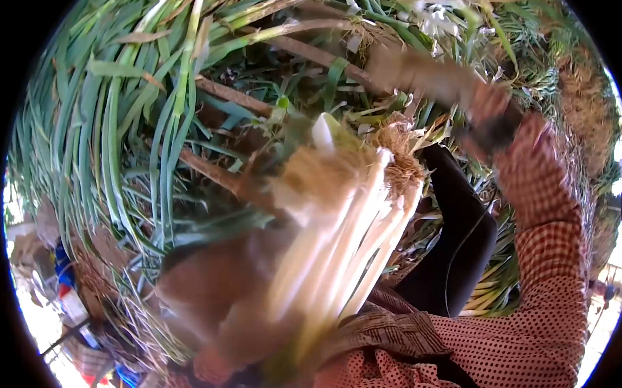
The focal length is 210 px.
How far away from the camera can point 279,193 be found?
0.245 meters

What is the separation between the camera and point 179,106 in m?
0.338

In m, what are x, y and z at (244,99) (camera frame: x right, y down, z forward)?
(-0.141, -0.200, 0.391)

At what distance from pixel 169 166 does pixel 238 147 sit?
29.1 centimetres

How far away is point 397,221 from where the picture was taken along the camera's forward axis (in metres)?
0.280

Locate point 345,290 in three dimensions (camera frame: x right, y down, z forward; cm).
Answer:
(4.4, 12.3, 24.4)

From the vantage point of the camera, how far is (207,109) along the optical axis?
2.174ft

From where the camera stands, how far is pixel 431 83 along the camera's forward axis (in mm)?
162

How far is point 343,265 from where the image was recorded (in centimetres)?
24.1

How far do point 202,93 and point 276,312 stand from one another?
484 mm

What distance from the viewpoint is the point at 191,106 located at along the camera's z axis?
0.348 m

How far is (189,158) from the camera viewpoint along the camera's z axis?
39.2 centimetres

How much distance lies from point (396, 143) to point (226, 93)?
1.213 ft

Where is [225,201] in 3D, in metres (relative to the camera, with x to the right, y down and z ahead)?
(-0.302, 0.025, 0.690)

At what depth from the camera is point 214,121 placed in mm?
654
